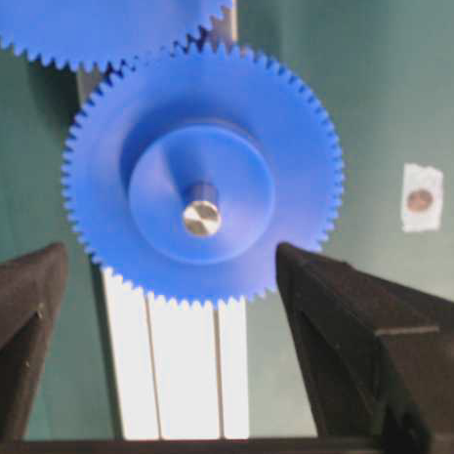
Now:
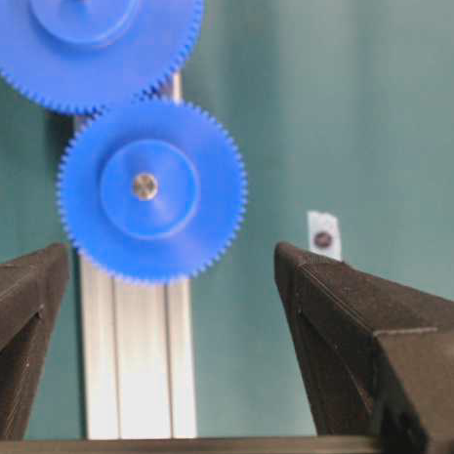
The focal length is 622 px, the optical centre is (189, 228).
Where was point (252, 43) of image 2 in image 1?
out of view
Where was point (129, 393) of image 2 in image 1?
[170, 391]
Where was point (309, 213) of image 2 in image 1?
[407, 167]
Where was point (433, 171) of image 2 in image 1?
out of view
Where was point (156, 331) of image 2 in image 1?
[203, 328]
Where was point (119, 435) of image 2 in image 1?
[160, 428]
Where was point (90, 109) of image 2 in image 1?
[103, 67]
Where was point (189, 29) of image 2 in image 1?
out of view
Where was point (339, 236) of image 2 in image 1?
[442, 196]
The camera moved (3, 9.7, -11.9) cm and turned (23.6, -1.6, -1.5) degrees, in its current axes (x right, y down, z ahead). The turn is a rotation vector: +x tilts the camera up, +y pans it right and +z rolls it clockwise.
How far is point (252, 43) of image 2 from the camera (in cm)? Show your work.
Same point in image 1: out of view, so can't triangulate
Depth ≈ 38.3 cm
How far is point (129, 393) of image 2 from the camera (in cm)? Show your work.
Same point in image 1: (170, 391)
Lens distortion: small
Without the rotation = (170, 391) rotated by (-23.6, 1.6, 1.5) degrees = (176, 718)
Shift in y = 718 − 393 = 325 px
Pixels from centre = 718 − 228 = 490 px
Depth = (focal length × move down − pixels from centre × move ahead) ÷ shift = (622 × 9.7 − 490 × (-11.9)) ÷ 325 = (6033.4 − (-5831)) ÷ 325 = 11864.4 ÷ 325 = 36.5 cm
